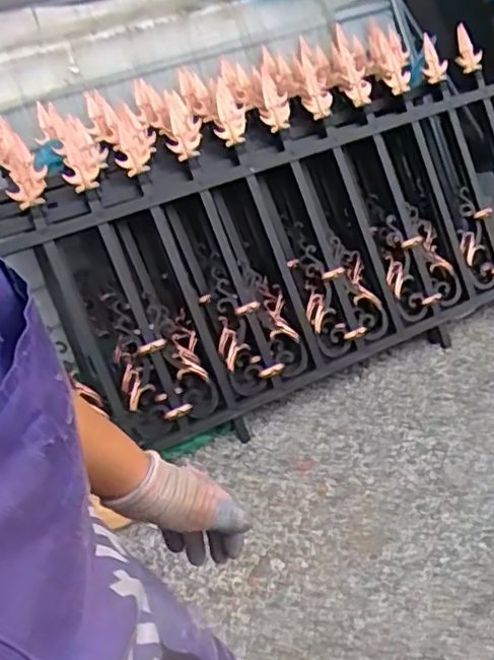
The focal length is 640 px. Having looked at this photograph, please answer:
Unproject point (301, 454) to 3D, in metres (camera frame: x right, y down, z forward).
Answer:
(0.139, 0.311, 1.608)

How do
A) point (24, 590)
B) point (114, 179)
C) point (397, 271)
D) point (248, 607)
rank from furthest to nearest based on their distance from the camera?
point (397, 271) → point (114, 179) → point (248, 607) → point (24, 590)

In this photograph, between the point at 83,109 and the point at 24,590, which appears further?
the point at 83,109

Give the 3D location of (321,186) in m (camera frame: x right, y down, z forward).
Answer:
(0.193, -0.371, 1.649)

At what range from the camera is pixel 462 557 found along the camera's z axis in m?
1.335

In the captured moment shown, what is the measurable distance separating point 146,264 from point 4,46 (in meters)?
0.648

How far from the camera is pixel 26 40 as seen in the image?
1696mm

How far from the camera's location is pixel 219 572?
4.553 feet

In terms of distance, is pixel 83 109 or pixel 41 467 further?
pixel 83 109

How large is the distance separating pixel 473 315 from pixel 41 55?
136.5 centimetres

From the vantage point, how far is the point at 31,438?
0.244 m

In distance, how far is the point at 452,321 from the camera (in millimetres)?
1858

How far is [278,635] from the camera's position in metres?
1.277

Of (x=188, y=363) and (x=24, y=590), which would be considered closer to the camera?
(x=24, y=590)

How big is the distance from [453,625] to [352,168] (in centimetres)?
111.0

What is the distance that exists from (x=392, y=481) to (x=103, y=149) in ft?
3.474

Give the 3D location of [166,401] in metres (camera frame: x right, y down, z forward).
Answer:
(-0.193, 0.175, 1.598)

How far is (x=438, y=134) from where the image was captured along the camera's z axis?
176.1 centimetres

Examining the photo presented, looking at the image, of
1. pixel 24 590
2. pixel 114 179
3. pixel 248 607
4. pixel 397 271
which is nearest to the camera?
pixel 24 590

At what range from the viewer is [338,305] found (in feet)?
5.614

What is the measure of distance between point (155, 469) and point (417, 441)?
1.144 metres

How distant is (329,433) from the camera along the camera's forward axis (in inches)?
64.40

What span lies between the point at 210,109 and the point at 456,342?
0.943 meters
